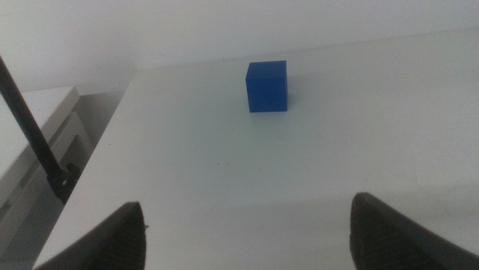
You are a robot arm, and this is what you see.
**Question:** What's the distance from my viewpoint to the dark rod, in centimeters? Return JSON.
**Answer:** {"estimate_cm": 41.2}

**Question:** width of the blue cube, in centimeters? Return JSON.
**Answer:** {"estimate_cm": 4.9}

